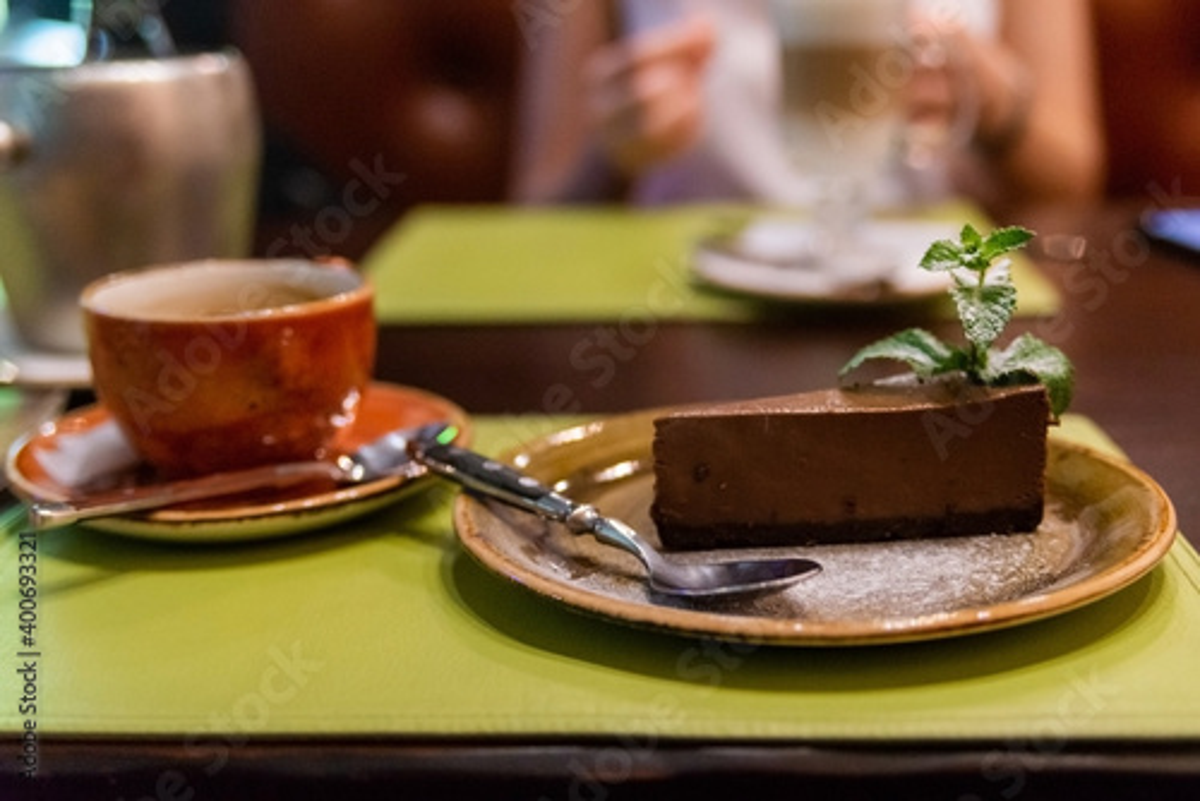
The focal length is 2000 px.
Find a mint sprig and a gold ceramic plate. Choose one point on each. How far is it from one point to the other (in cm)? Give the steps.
Mint sprig: at (978, 322), depth ~ 61.1 cm
Gold ceramic plate: at (850, 579), depth ~ 57.6 cm
Offset across the image ~ 8.7 cm
Depth offset = 61.1 - 57.6 = 3.5 cm
Straight-line distance = sqrt(offset across the image**2 + depth offset**2) = sqrt(8.7**2 + 3.5**2) = 9.4 cm
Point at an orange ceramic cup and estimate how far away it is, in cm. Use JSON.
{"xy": [231, 358], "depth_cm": 63.8}
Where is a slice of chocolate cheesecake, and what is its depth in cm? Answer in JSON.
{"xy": [853, 466], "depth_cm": 61.1}
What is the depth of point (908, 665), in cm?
52.7
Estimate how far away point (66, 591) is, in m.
0.59
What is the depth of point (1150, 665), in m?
0.53
